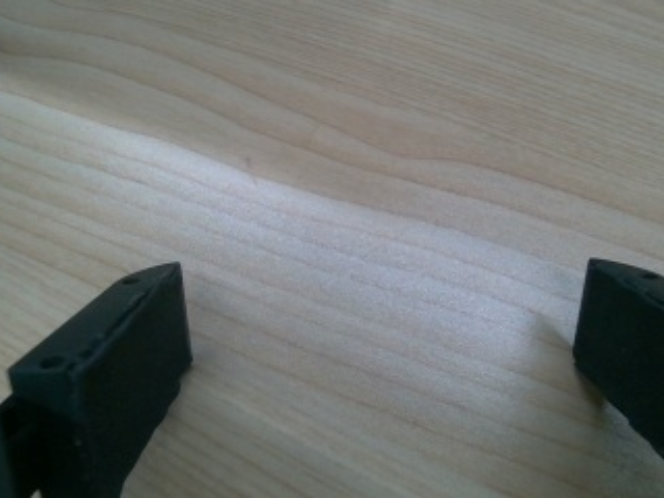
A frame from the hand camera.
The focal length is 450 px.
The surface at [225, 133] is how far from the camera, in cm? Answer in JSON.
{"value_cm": 13.1}
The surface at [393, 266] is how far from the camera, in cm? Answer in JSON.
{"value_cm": 11.0}
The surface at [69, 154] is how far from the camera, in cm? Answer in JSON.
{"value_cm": 12.8}
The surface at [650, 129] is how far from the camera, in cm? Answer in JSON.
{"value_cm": 13.0}
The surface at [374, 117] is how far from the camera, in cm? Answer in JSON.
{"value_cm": 13.4}
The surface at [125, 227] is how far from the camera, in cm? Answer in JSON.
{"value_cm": 11.7}
